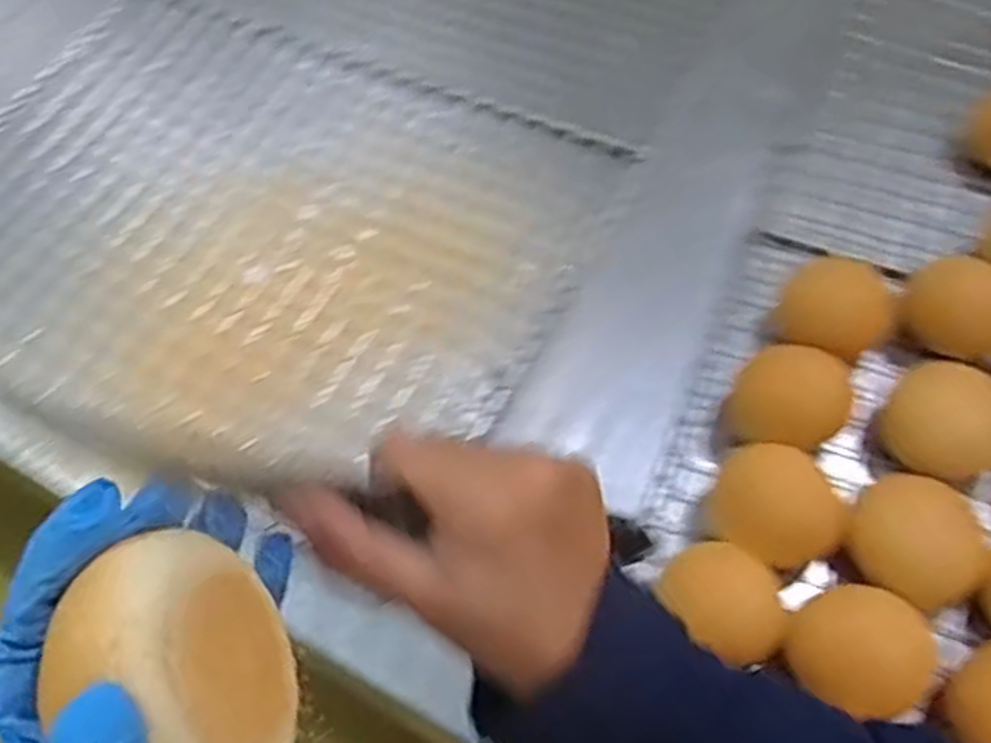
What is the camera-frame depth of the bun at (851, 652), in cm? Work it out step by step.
Opposite edges: (782, 651), (939, 652)
True span parallel to the image plane ≈ 9.4 cm
Span in the image = √((939 - 782)² + (652 - 651)²) = 157 px
Focal length ≈ 940 px
Depth = focal length · true span / span in the image = 940 · 9.4 / 157 = 56.3 cm
